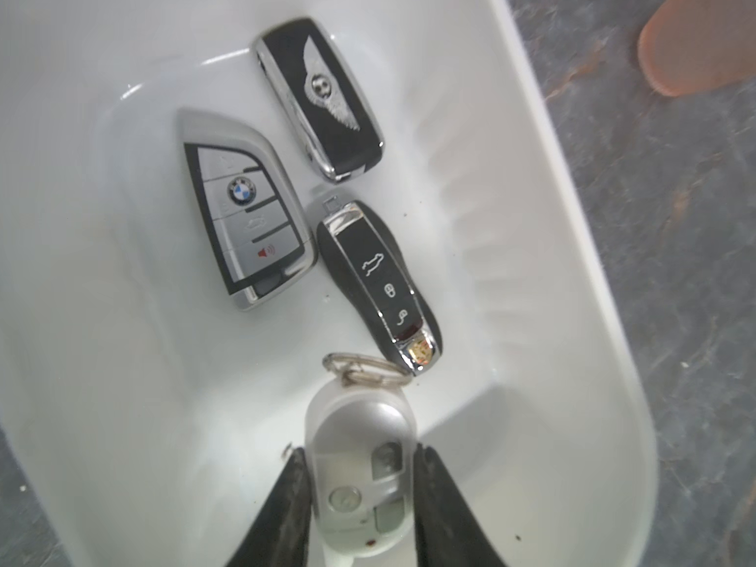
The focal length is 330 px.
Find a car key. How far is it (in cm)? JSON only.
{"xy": [321, 97], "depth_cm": 13.8}
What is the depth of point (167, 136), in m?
0.14
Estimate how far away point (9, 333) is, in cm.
8.6
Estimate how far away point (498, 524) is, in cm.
13.7
